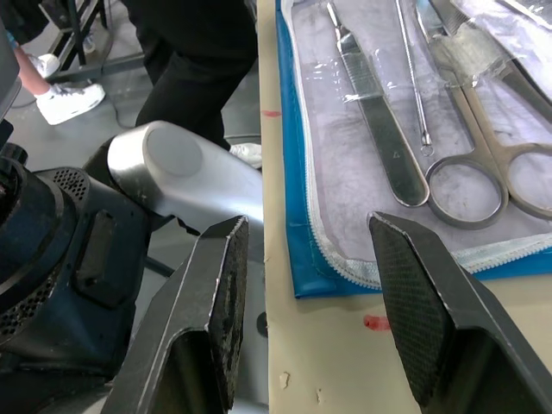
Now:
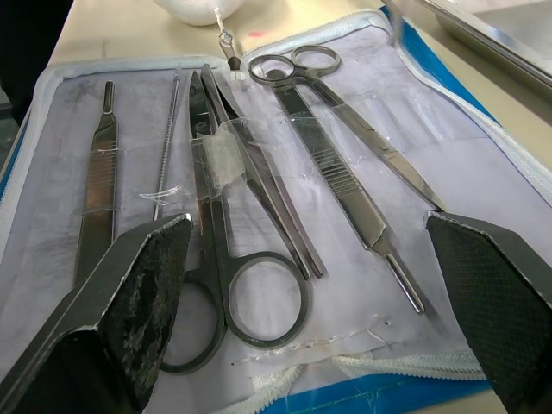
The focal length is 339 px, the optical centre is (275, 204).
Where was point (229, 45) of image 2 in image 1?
out of view
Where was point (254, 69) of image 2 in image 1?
out of view
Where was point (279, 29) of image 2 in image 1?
out of view
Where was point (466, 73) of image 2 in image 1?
out of view
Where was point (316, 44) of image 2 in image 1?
out of view
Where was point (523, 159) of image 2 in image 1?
out of view
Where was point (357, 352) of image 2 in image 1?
out of view
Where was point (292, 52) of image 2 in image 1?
out of view
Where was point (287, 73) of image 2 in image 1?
out of view
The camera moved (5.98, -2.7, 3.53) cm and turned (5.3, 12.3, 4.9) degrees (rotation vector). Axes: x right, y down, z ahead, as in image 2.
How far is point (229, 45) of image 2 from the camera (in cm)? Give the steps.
In image 1: out of view, so can't triangulate
Estimated depth ~ 17.3 cm
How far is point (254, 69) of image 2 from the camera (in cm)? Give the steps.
In image 1: out of view, so can't triangulate
Estimated depth ~ 15.7 cm
